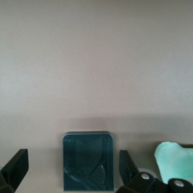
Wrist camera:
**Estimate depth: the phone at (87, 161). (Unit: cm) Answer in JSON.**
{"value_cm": 22.4}

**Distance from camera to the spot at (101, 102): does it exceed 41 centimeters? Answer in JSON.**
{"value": false}

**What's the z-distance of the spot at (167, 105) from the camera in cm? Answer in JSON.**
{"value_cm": 24.4}

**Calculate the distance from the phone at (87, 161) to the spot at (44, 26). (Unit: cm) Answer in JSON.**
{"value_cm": 21.6}

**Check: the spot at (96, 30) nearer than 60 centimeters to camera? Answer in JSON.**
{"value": true}

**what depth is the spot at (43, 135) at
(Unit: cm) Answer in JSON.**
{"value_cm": 23.5}

